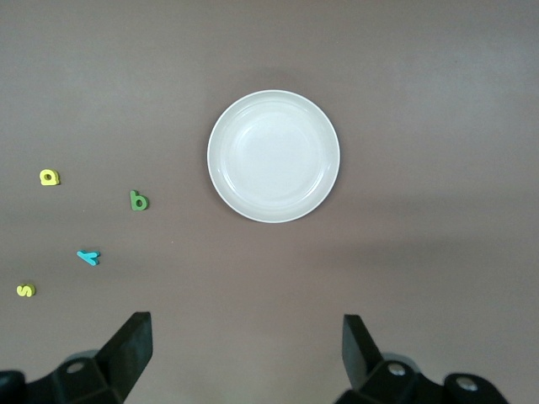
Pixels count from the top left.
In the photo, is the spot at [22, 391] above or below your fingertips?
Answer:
below
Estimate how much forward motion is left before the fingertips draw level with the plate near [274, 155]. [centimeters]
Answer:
35.5 centimeters
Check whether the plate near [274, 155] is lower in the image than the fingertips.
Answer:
no
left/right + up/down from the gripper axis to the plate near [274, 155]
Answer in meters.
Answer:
right: 0.018 meters, up: 0.094 meters
